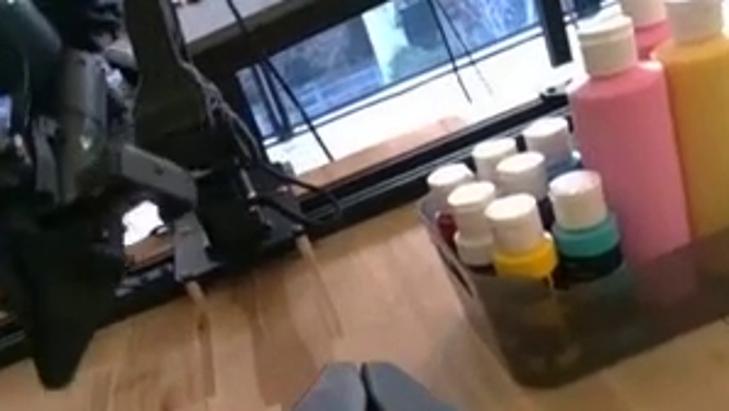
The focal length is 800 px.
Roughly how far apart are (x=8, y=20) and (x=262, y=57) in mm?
701

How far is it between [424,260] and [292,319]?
11.2cm

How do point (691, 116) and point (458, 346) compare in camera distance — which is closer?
point (691, 116)

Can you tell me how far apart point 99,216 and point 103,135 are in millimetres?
60

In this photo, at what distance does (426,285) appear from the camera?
0.589m

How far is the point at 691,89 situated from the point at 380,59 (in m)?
3.159

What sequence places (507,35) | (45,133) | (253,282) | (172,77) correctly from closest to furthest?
(45,133) < (172,77) < (253,282) < (507,35)

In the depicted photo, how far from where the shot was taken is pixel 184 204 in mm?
411

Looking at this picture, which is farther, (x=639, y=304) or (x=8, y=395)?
(x=8, y=395)

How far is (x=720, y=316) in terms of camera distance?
45.2cm

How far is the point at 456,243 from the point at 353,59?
3.126 metres

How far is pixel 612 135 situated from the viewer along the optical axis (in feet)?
1.417

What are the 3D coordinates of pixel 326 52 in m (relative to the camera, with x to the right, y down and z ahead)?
(-0.174, -0.662, 3.503)

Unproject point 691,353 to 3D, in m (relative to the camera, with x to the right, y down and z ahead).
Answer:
(0.174, 0.080, 0.437)

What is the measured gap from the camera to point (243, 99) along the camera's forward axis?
1.073 meters

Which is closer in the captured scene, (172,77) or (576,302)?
(576,302)

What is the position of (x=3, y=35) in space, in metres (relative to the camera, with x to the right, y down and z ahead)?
(-0.187, -0.088, 0.401)

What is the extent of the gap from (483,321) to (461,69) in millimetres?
3134

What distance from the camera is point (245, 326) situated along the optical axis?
2.042 ft

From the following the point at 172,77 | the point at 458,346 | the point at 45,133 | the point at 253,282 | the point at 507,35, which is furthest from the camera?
the point at 507,35

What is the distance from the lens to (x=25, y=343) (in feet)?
2.290

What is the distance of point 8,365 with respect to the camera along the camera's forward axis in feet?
2.298

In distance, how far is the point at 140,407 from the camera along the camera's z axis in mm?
564
